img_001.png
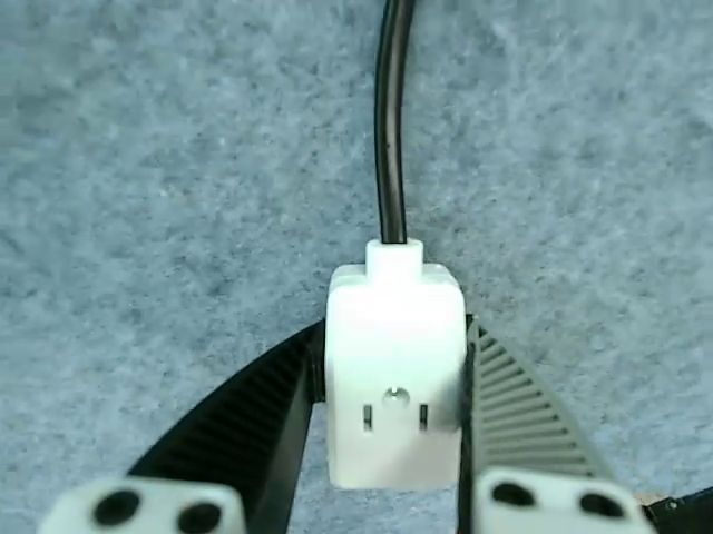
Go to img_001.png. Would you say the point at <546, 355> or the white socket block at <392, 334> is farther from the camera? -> point at <546, 355>
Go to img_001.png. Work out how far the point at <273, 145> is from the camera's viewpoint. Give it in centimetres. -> 10
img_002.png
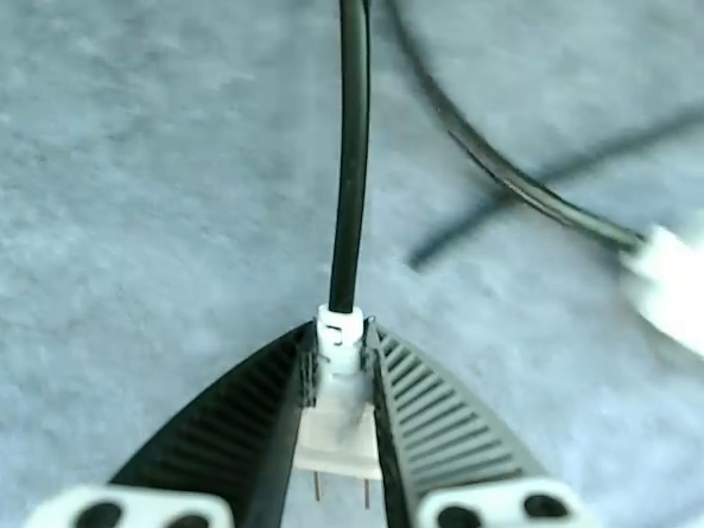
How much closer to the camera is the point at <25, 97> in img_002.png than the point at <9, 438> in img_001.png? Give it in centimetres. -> 3
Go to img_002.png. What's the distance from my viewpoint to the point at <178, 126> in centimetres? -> 12
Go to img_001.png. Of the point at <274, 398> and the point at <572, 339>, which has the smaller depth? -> point at <274, 398>
